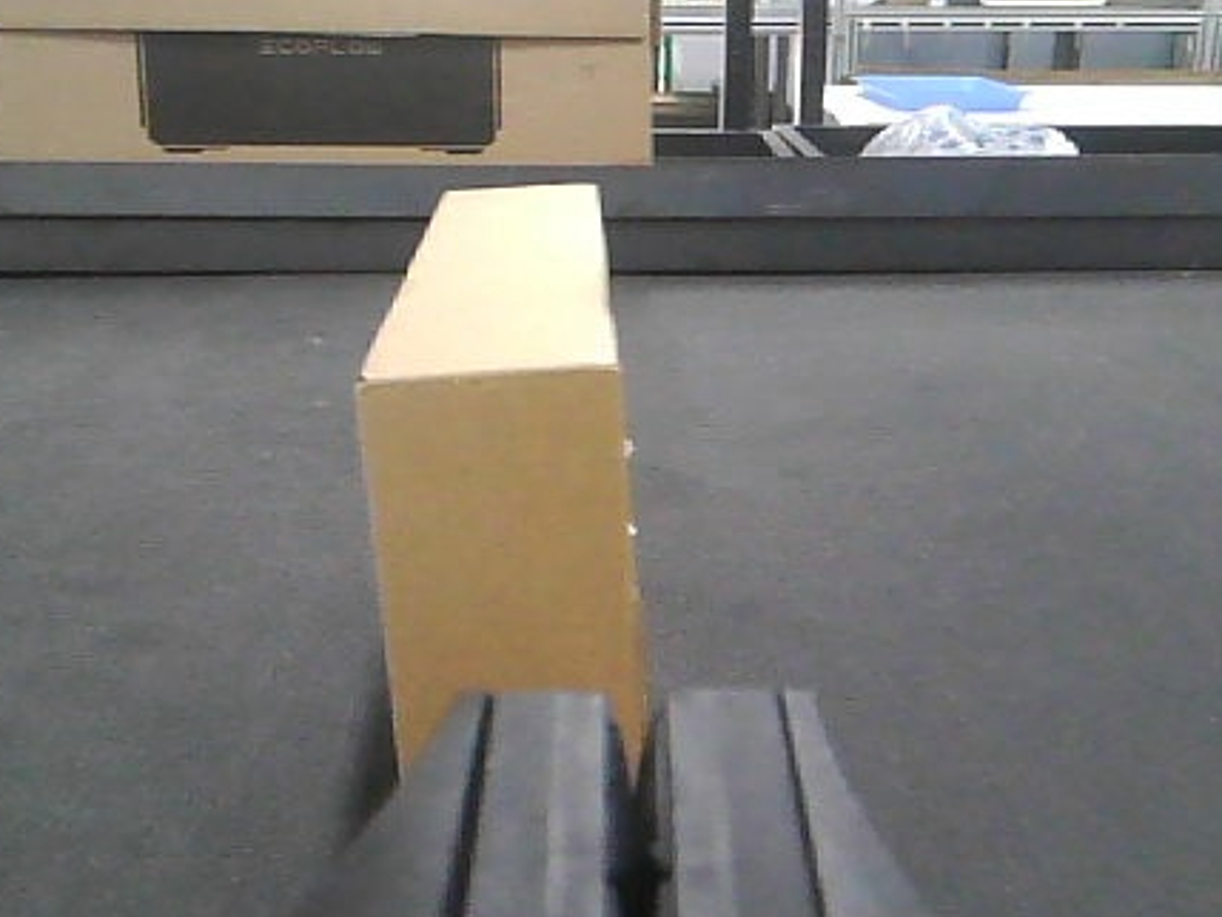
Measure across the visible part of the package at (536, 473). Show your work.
True span ~ 5.3 cm
Opposite edges: (369, 486), (628, 467)
Span in pixels = sqrt((628 - 369)**2 + (486 - 467)**2) = 260 px
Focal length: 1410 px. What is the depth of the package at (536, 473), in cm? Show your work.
Depth = focal length * true span / span in pixels = 1410 * 5.3 / 260 = 28.7 cm
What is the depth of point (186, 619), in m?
0.49
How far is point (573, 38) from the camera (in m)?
0.99
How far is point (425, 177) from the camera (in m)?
0.97
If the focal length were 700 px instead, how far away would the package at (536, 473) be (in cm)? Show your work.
Depth = focal length * true span / span in pixels = 700 * 5.3 / 260 = 14.3 cm
